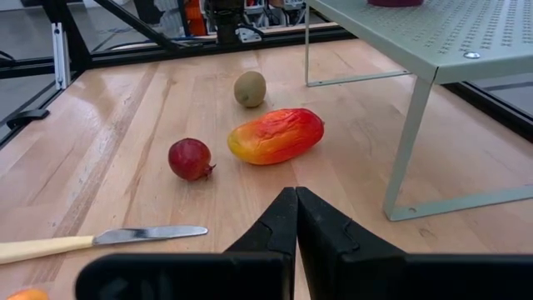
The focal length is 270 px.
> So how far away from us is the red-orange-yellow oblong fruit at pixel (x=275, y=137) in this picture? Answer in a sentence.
From the viewpoint of this photo, the red-orange-yellow oblong fruit at pixel (x=275, y=137) is 31.4 cm away.
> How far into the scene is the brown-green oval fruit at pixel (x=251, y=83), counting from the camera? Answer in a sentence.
The camera sees the brown-green oval fruit at pixel (x=251, y=83) at a depth of 43.3 cm.
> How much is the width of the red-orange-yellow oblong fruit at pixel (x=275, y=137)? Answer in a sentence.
The real-world width of the red-orange-yellow oblong fruit at pixel (x=275, y=137) is close to 6.1 cm.
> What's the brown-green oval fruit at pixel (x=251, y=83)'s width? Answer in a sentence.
Measured across, the brown-green oval fruit at pixel (x=251, y=83) comes to 5.2 cm.
